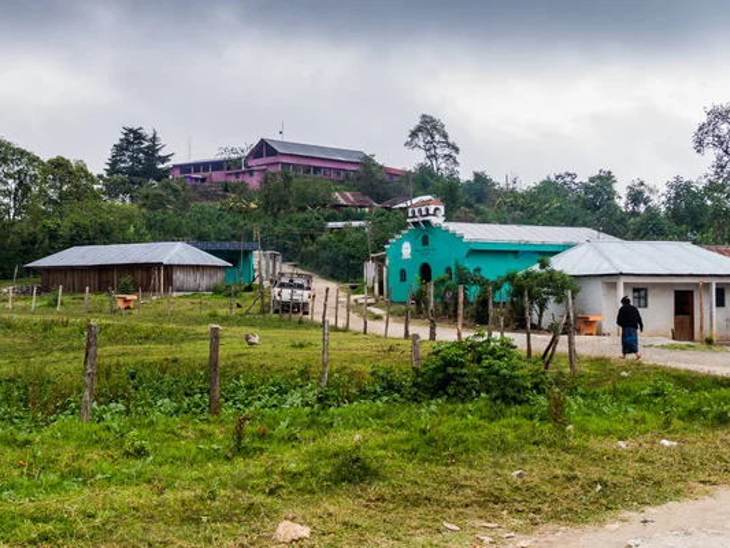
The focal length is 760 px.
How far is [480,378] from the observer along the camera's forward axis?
12.0 m

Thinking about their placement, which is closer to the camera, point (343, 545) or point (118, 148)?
point (343, 545)

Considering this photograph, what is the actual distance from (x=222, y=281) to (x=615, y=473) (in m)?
43.8

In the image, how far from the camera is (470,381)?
38.9 feet

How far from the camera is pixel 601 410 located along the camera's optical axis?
1204 cm

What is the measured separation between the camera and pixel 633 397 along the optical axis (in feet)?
43.6

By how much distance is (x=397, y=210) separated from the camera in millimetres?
64356

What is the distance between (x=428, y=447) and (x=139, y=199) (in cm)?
6496

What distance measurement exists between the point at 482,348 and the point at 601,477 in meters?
3.91

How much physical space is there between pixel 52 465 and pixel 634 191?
60.9 m

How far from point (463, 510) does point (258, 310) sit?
29348mm

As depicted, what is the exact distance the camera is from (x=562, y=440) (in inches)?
396

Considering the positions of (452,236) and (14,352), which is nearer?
(14,352)

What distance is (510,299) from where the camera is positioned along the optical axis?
29.8m

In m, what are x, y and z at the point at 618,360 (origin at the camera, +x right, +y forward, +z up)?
(5.66, 17.05, -1.94)

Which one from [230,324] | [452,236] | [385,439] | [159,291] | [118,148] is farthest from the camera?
[118,148]

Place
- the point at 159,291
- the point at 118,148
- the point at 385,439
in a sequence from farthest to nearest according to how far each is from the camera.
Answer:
1. the point at 118,148
2. the point at 159,291
3. the point at 385,439

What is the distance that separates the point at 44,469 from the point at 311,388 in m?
5.57

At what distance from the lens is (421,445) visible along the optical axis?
951 centimetres

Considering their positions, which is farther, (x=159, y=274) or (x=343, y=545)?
(x=159, y=274)

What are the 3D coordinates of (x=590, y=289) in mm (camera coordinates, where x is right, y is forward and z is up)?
(8805, 29700, -613)

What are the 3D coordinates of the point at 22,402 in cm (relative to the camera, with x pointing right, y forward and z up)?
(-562, 1239, -210)

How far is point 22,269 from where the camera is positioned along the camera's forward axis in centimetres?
5603
